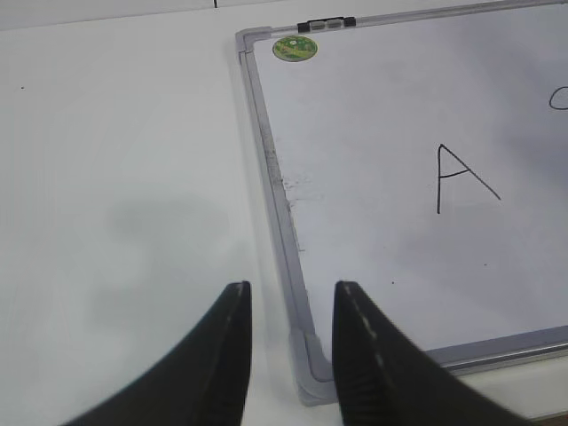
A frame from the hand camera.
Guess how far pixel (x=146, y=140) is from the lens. Roughly 46.1 centimetres.
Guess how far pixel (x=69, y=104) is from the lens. Roughly 50.3 centimetres.
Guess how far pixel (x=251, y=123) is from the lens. Roughly 47.0 centimetres.
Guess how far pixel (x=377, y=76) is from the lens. Roughly 50.2 centimetres.
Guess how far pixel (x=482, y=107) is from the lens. Roughly 46.2 centimetres.
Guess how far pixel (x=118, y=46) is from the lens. Roughly 57.2 centimetres.
